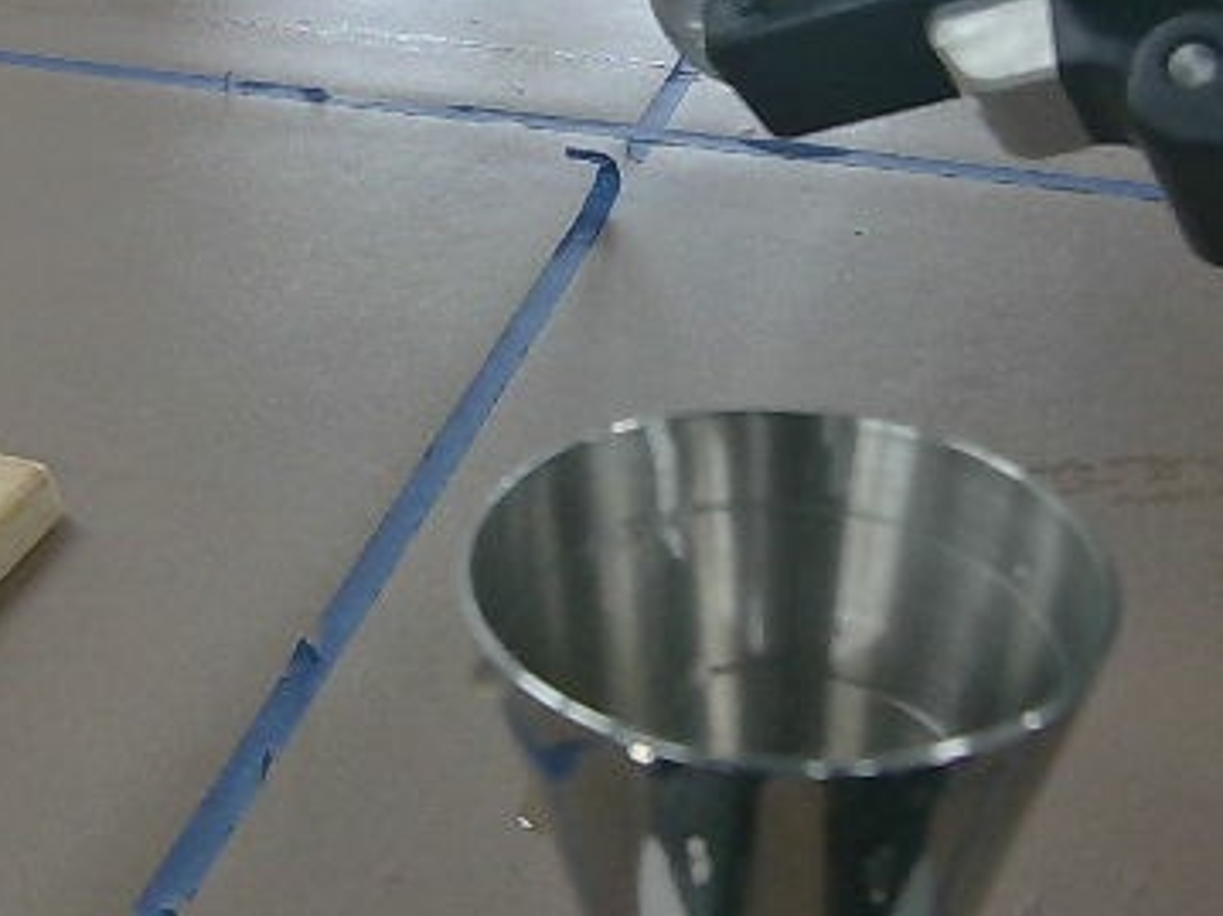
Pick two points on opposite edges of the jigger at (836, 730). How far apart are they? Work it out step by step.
Real span ≈ 5.5 cm
Opposite edges: (509, 730), (1067, 730)
Span in the image = 1067 - 509 = 558 px
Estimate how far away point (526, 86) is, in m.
0.62
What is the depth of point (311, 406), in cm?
45.3
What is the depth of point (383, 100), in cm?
61.6
